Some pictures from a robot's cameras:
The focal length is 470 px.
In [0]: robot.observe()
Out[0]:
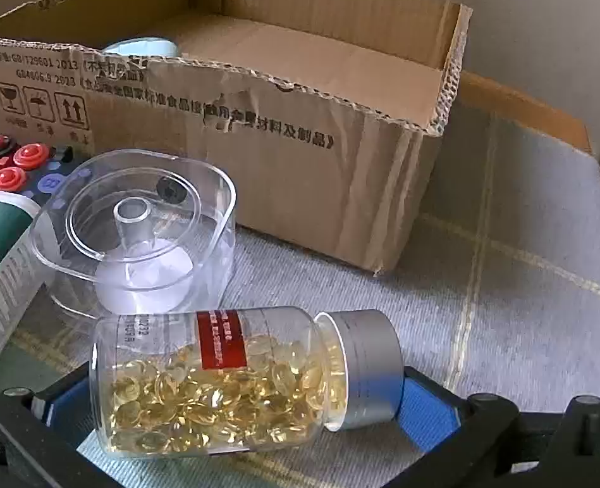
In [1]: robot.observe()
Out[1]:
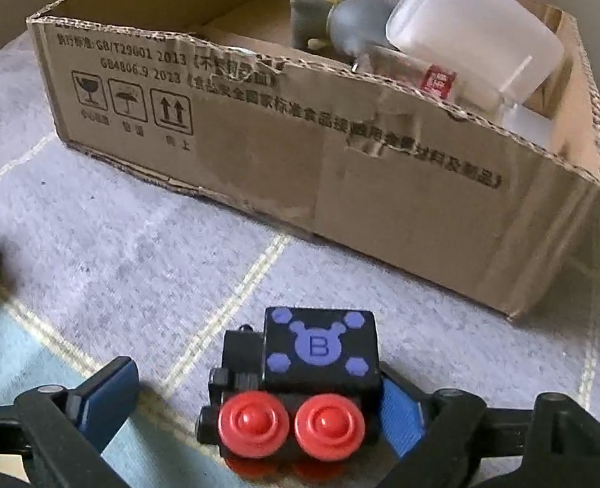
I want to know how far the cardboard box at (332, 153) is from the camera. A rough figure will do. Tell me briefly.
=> Approximately 162 mm.
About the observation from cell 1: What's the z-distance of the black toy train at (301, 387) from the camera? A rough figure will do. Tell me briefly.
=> About 121 mm from the camera.
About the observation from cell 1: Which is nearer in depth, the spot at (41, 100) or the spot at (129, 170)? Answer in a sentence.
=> The spot at (129, 170) is nearer the lens.
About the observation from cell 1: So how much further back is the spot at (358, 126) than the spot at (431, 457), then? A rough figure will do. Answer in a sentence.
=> The spot at (358, 126) is farther by 80 mm.
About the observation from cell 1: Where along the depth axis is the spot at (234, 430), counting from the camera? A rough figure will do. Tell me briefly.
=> Estimated at 109 mm.
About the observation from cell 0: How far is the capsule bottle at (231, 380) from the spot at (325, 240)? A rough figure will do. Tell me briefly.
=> Straight line: 91 mm.
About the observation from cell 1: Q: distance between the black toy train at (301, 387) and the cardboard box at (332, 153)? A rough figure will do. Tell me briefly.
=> Roughly 81 mm in a straight line.
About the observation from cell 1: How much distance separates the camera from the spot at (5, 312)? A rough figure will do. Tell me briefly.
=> Looks like 161 mm.
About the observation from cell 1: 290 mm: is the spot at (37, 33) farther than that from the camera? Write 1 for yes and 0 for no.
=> 0
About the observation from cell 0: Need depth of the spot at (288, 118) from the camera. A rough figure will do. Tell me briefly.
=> Estimated at 166 mm.
